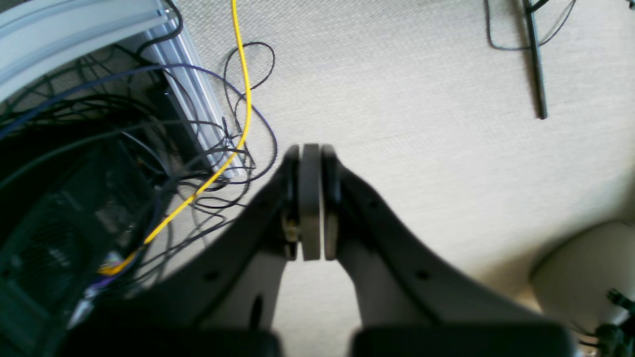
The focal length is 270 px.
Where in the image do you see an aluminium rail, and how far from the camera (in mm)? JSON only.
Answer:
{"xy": [198, 114], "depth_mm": 558}

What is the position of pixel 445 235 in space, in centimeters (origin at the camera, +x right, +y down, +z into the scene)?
(42.8, 19.1, 91.9)

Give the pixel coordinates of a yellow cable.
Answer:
(247, 83)

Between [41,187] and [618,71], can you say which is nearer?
[41,187]

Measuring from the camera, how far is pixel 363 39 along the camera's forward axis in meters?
0.54

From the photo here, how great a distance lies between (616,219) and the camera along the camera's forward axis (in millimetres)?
1032

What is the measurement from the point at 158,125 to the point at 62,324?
14.56 inches

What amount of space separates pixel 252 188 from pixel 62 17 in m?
0.49

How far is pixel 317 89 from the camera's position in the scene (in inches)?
23.01

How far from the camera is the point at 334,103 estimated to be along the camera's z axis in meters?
0.61

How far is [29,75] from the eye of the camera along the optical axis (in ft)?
0.68

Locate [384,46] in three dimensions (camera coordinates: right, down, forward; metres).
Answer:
(0.135, -0.272, 0.556)

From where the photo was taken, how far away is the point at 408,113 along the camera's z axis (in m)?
0.65

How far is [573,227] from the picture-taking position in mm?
1014

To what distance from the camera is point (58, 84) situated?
50.3cm

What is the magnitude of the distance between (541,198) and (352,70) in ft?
2.61

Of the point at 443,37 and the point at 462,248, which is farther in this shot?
the point at 462,248

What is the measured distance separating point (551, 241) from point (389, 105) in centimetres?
93.9

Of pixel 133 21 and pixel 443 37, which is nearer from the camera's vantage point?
pixel 133 21
